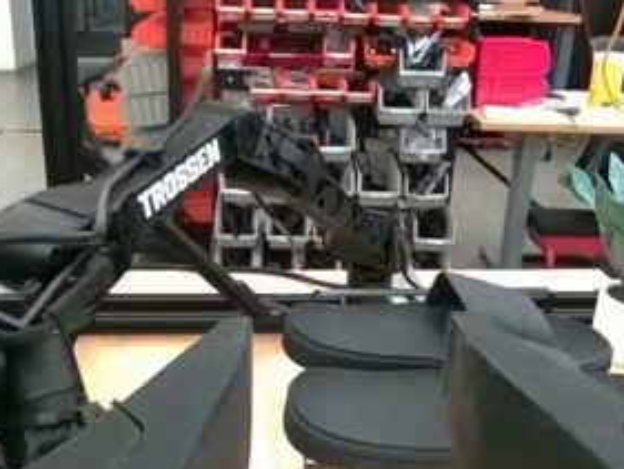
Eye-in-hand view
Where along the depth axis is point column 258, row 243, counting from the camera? 2.55 metres
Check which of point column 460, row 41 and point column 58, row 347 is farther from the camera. point column 460, row 41
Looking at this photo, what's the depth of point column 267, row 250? 2.58 metres
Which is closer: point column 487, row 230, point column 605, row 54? point column 605, row 54
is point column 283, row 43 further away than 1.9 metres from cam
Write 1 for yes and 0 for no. 1
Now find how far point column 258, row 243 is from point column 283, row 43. 0.70 metres
